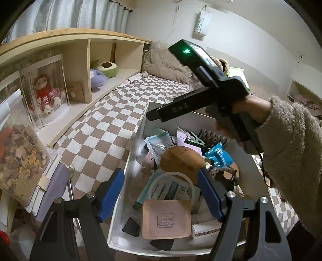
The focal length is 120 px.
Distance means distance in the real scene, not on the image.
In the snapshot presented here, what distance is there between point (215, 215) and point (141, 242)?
15.6 centimetres

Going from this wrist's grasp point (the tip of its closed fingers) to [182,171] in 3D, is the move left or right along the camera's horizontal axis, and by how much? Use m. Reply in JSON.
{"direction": "right", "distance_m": 0.043}

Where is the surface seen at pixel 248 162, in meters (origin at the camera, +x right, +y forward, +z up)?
(0.210, 0.235, -0.059)

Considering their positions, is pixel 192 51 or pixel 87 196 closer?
pixel 87 196

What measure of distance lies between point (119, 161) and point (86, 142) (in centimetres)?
11.7

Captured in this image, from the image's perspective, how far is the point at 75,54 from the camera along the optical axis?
0.878 ft

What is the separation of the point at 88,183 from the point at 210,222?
0.796 feet

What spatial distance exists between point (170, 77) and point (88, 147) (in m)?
0.846

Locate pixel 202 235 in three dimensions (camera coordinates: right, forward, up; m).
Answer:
(0.064, 0.133, -0.147)

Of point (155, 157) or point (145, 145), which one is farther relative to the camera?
point (145, 145)

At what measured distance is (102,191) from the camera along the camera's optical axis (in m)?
0.078

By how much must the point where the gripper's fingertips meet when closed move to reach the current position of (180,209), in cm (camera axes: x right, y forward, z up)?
(3.1, 3.0, -7.3)

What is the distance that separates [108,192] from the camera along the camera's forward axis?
0.260 feet

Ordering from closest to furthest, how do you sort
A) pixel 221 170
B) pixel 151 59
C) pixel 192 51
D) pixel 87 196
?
1. pixel 87 196
2. pixel 192 51
3. pixel 221 170
4. pixel 151 59

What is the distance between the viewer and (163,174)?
0.196m

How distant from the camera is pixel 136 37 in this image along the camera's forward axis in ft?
1.939

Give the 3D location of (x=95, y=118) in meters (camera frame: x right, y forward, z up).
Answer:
(-0.217, 0.376, 0.065)

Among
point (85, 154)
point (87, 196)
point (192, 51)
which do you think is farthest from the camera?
point (85, 154)

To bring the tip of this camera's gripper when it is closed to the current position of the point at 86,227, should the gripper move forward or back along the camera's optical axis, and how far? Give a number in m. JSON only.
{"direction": "back", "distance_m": 0.087}

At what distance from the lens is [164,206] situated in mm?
159

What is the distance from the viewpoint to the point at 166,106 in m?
0.157

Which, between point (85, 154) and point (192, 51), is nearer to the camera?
point (192, 51)

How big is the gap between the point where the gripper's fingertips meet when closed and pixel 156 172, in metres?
0.068

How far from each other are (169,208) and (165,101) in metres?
0.538

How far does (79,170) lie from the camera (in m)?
0.232

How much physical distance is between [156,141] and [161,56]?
0.901 metres

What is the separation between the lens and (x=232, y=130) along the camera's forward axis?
0.564ft
